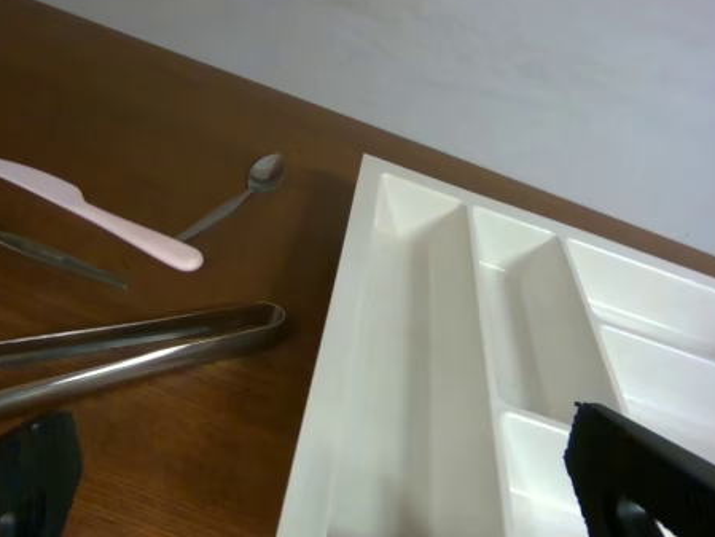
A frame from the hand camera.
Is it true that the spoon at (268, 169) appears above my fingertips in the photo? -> Yes.
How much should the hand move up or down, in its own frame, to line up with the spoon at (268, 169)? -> Shift 7 cm down.
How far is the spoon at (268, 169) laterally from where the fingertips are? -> Something like 5 cm to the left.
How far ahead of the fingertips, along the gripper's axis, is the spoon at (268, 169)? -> 38 cm from the fingertips.
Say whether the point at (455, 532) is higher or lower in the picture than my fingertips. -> In the picture, the point at (455, 532) appears lower than the fingertips.
